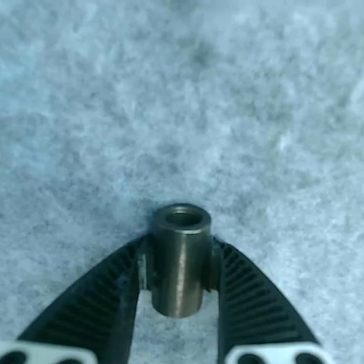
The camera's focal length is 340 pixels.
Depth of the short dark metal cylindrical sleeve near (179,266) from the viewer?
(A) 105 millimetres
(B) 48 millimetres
(A) 105 millimetres
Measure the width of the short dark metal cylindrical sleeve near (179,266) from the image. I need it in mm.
17 millimetres
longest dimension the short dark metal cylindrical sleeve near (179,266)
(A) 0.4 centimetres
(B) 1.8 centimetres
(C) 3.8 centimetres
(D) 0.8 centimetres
(C) 3.8 centimetres
